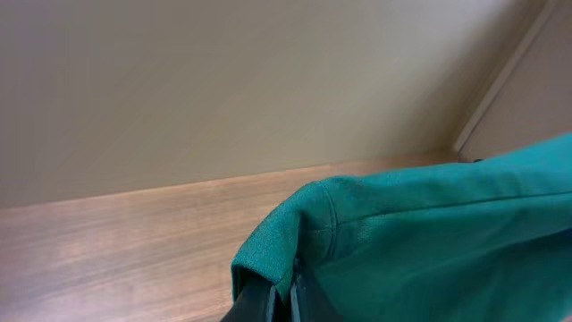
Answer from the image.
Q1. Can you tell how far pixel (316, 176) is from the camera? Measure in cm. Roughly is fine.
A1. Estimated at 88 centimeters.

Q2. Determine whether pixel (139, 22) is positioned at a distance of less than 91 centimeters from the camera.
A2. yes

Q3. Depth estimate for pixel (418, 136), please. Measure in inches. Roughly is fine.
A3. 40 inches.

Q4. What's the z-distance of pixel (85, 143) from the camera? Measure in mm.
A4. Maybe 635 millimeters.

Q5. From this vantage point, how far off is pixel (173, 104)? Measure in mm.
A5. Maybe 649 millimeters.

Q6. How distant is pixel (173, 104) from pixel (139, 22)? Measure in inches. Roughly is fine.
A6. My estimate is 7 inches.

